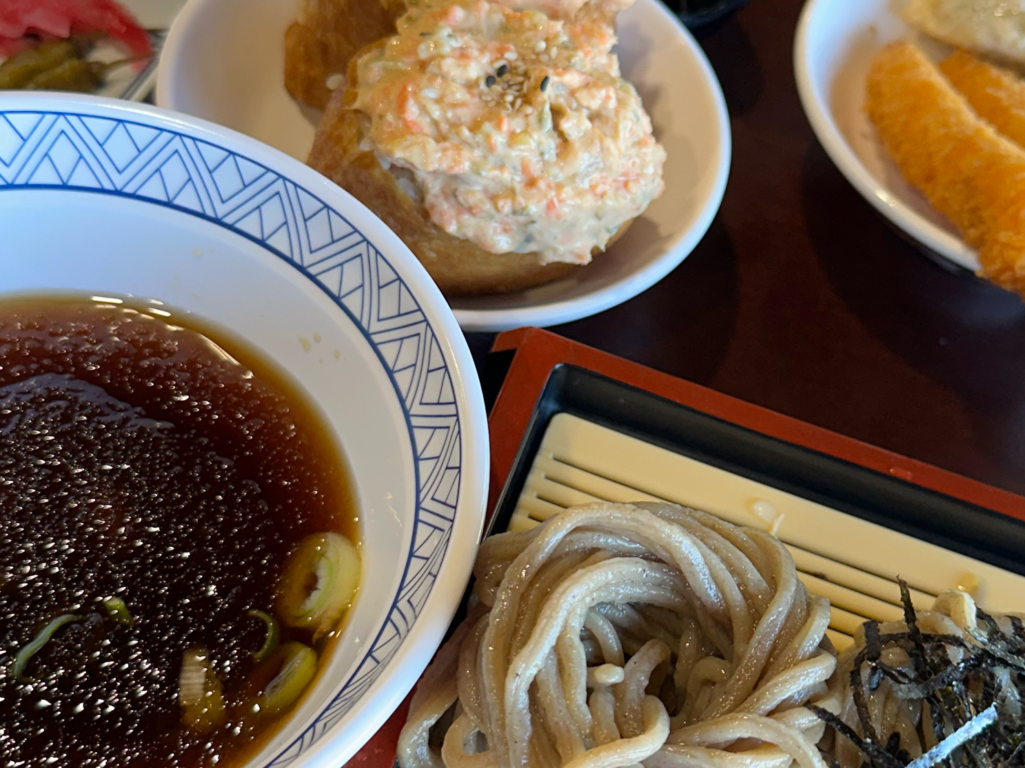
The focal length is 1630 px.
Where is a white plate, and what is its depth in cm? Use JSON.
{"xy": [650, 56], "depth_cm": 41.4}
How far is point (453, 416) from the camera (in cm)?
29.2
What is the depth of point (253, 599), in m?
0.312
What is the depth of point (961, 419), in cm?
40.9
